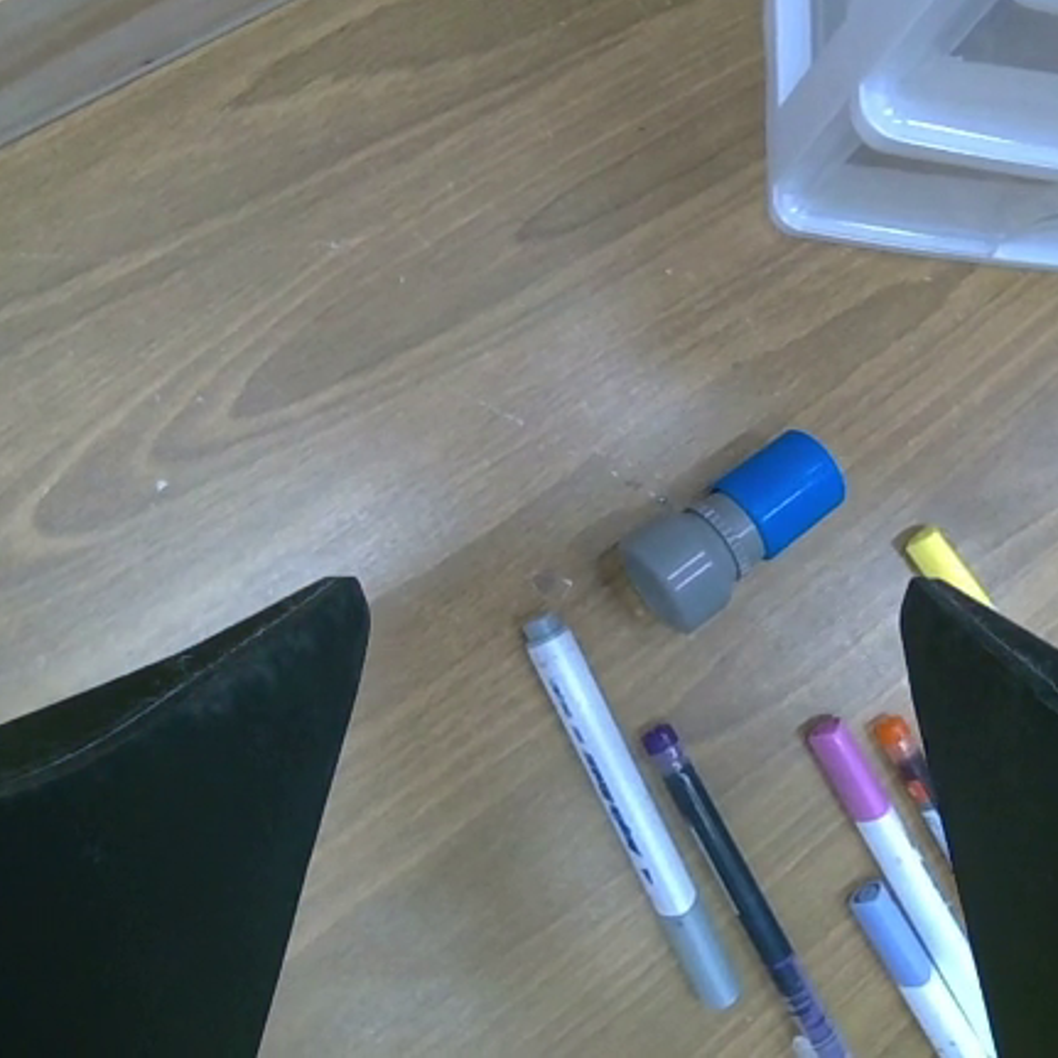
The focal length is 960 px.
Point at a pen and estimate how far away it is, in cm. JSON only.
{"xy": [548, 639], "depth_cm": 26.9}
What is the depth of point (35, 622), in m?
0.25
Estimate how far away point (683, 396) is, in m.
0.30
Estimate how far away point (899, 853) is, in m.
0.29
